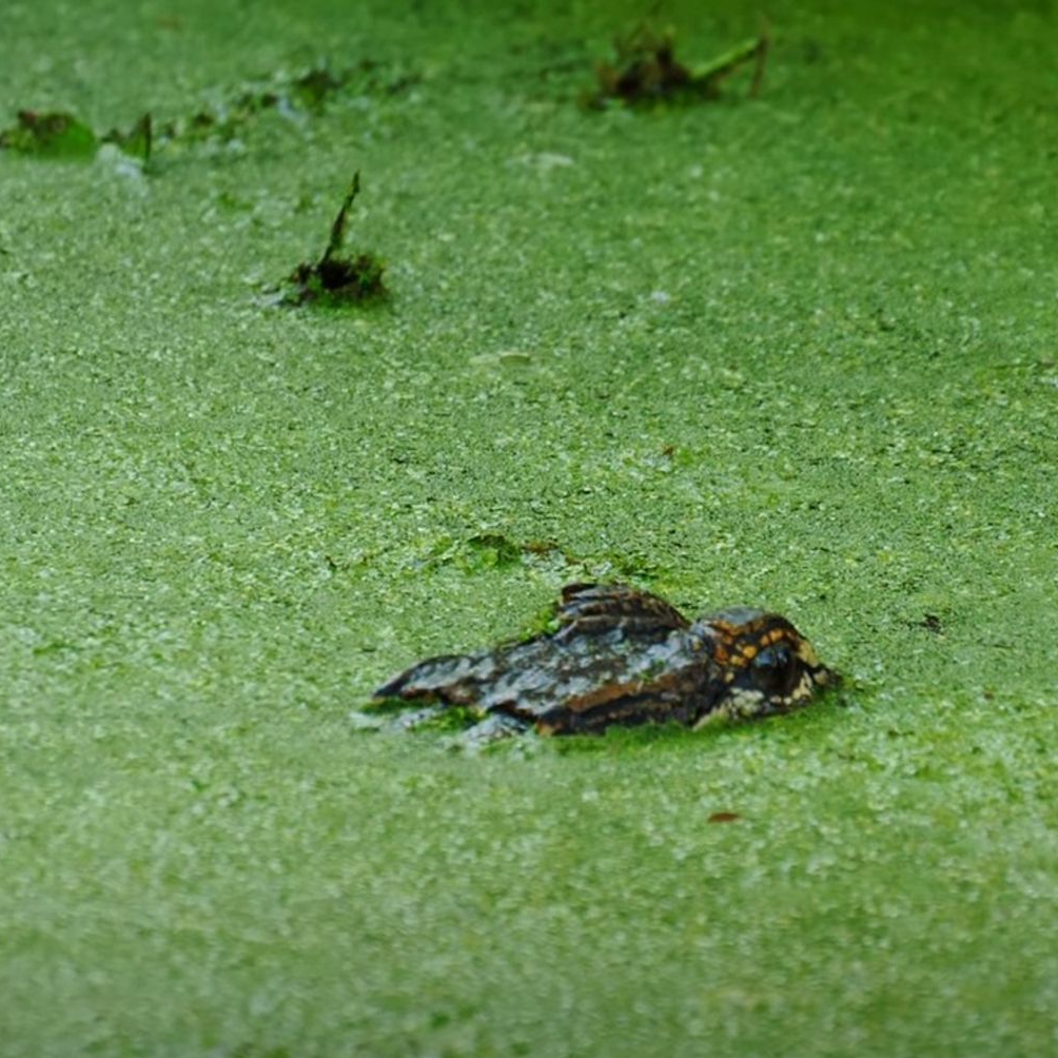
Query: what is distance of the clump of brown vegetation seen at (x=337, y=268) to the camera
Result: Approximately 158.1 centimetres.
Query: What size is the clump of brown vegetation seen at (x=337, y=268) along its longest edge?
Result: Approximately 6.5 centimetres.
